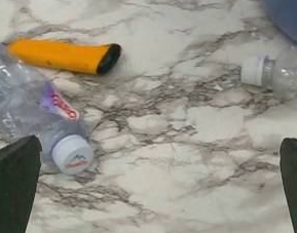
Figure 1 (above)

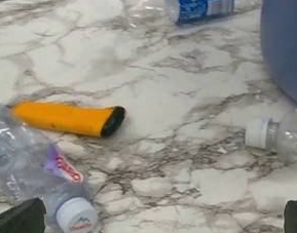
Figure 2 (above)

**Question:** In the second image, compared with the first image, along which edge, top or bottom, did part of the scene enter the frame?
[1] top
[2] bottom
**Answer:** [1] top

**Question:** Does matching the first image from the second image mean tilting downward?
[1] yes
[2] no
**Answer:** [1] yes

